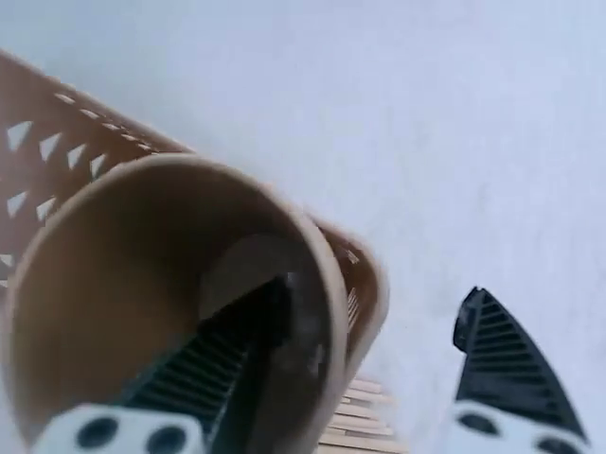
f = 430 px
The camera is separated from the surface at x=303, y=193 by 279 mm.
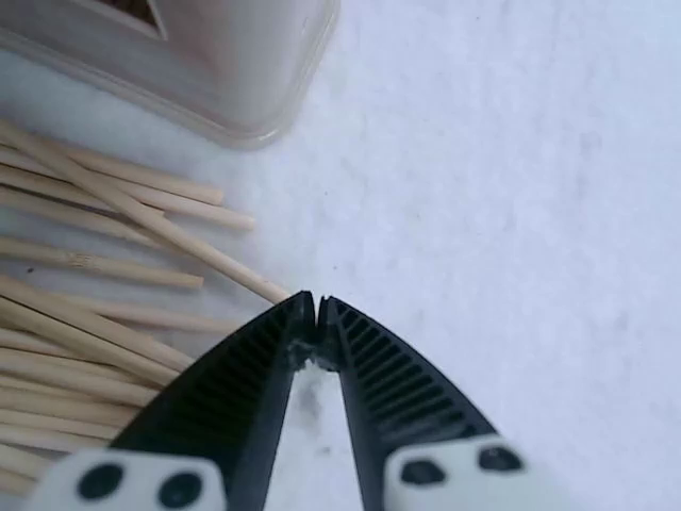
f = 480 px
The camera is separated from the surface at x=152, y=89 by 165 mm.
